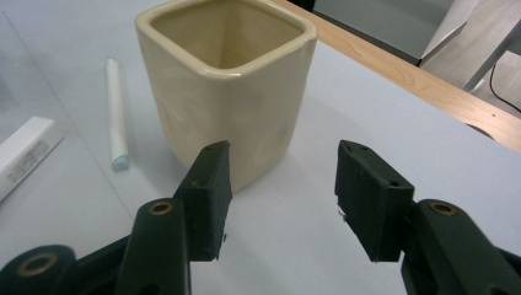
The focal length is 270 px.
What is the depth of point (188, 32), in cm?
17.0
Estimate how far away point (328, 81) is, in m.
0.299
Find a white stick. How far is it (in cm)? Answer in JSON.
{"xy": [116, 118], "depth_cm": 22.5}
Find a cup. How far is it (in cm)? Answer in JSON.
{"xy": [229, 48], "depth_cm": 19.5}
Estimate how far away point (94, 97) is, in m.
0.255
